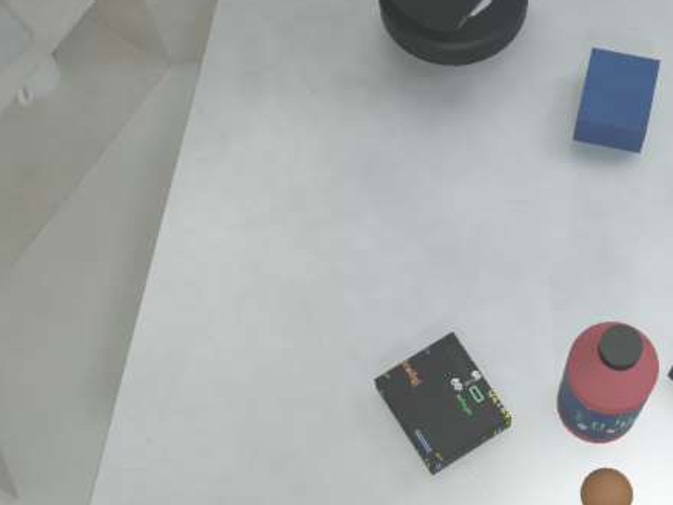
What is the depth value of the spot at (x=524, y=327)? Maybe 39.2in.
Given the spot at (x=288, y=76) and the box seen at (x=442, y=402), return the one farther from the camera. My answer is the spot at (x=288, y=76).
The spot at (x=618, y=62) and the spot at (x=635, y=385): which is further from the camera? It would be the spot at (x=618, y=62).
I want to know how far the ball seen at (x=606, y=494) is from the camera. Estimated at 35.4in.
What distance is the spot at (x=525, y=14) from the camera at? I'd say 43.3in.
